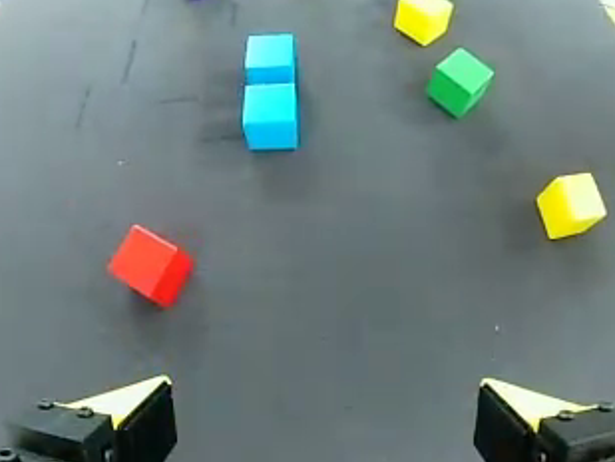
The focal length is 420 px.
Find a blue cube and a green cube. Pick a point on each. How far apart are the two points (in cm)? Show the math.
Blue cube: pixel (271, 128), depth ≈ 23.7 cm
Green cube: pixel (460, 78), depth ≈ 24.6 cm
Difference in the image plane ≈ 12.4 cm
Depth difference = 24.6 − 23.7 = 0.9 cm
Straight-line distance = √(difference in the image plane² + depth difference²) = √(12.4² + 0.9²) = 12.4 cm
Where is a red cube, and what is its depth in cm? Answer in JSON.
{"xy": [152, 263], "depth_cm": 20.3}
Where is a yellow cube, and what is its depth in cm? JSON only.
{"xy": [572, 208], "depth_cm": 21.5}
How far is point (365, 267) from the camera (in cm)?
23.3
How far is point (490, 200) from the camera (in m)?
0.25
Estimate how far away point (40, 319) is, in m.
0.22
